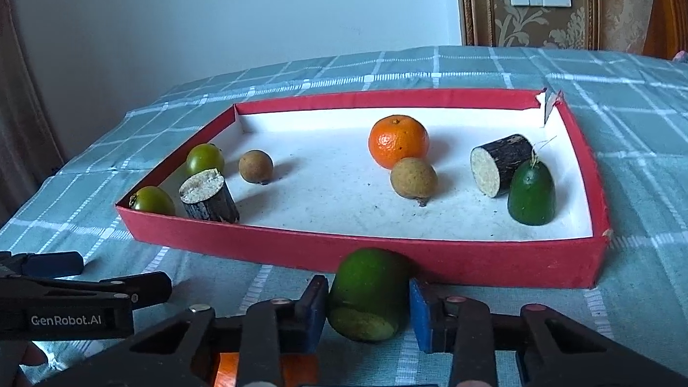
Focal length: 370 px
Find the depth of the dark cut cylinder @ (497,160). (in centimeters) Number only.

20.7

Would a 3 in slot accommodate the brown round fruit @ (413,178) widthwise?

Yep

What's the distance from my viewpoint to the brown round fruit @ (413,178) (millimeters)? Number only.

222

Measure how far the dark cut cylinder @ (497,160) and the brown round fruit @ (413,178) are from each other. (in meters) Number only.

0.052

